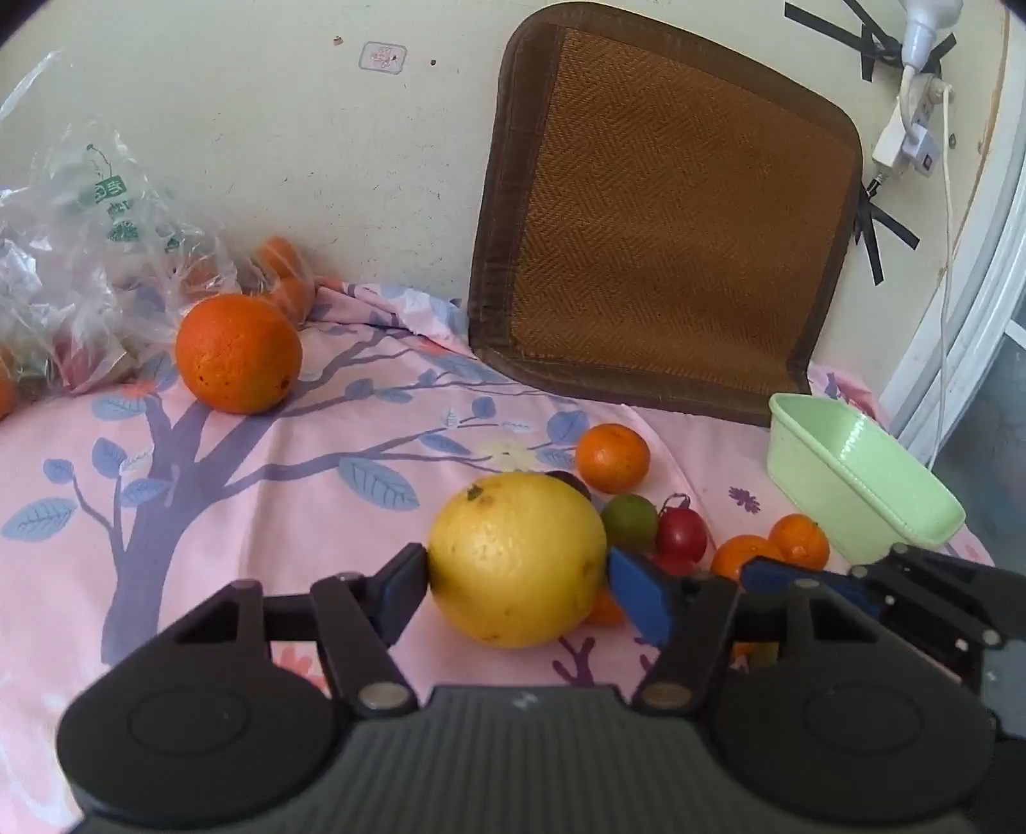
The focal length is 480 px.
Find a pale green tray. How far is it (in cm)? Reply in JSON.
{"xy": [839, 467], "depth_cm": 27.1}
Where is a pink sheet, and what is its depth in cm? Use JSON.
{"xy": [136, 499], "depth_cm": 16.0}
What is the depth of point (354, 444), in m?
0.237
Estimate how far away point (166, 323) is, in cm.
23.8
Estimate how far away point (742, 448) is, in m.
0.361
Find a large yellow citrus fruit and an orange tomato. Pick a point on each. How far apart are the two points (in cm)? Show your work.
Large yellow citrus fruit: at (518, 545), depth ≈ 13.3 cm
Orange tomato: at (614, 455), depth ≈ 24.9 cm
Gap across the image ≈ 5.4 cm
Depth gap = 24.9 - 13.3 = 11.6 cm
Distance = sqrt(gap across the image^2 + depth gap^2) = sqrt(5.4^2 + 11.6^2) = 12.8 cm
